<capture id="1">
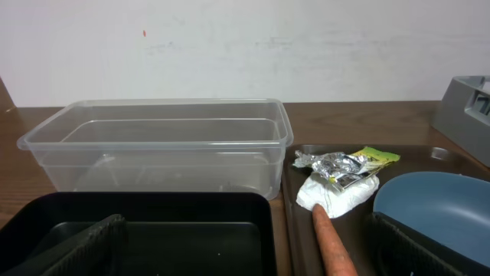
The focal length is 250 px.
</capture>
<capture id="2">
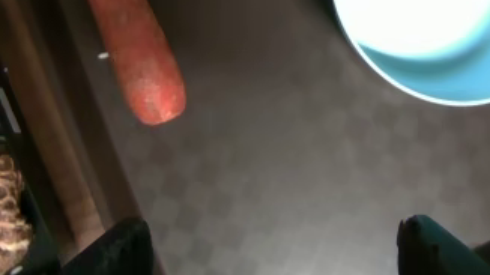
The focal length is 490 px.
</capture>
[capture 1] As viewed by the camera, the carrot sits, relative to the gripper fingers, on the right.
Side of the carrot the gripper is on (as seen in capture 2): right
